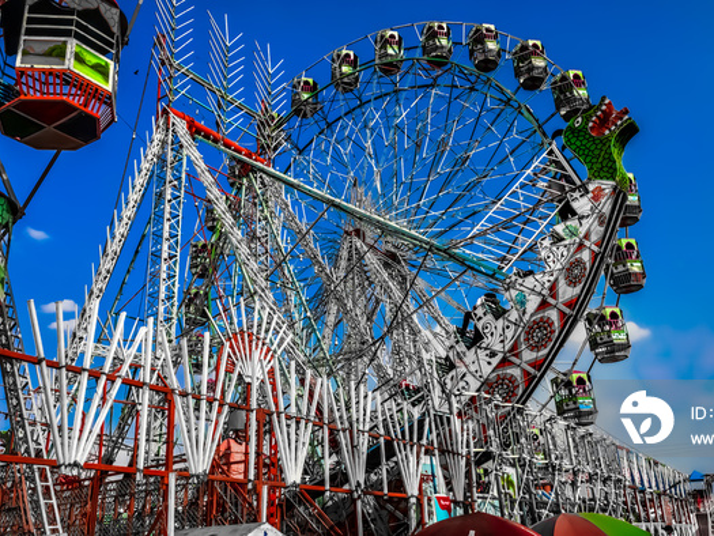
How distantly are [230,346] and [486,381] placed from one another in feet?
41.2

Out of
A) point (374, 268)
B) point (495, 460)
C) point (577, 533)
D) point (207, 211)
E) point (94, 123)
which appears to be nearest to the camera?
point (577, 533)

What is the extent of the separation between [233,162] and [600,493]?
18.4m

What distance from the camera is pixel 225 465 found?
16769 mm

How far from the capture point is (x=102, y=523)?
13970 mm

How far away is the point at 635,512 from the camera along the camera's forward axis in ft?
91.1

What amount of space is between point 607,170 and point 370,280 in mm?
8994

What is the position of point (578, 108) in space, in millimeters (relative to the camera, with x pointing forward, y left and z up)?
(24440, -8165, 5883)

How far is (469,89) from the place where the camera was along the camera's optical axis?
24.4 meters

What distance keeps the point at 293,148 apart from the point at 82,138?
15181 mm

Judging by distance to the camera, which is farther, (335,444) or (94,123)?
(335,444)

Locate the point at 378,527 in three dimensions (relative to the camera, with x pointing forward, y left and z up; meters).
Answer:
(16.68, -0.55, -6.45)

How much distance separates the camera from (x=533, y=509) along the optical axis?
18649 millimetres

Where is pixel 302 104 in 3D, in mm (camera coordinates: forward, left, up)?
(27616, 2222, 6728)

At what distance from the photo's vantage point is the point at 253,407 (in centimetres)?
1126

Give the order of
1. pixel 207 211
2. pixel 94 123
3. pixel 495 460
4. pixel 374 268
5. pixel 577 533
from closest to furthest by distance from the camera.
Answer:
pixel 577 533 → pixel 94 123 → pixel 495 460 → pixel 374 268 → pixel 207 211

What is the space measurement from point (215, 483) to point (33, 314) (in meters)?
6.83

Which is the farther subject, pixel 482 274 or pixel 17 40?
pixel 482 274

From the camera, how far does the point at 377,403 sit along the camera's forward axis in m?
14.4

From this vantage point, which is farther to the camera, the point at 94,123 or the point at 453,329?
the point at 453,329

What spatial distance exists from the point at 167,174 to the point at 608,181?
1464 cm

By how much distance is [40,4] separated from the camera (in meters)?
12.4

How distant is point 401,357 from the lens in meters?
22.5
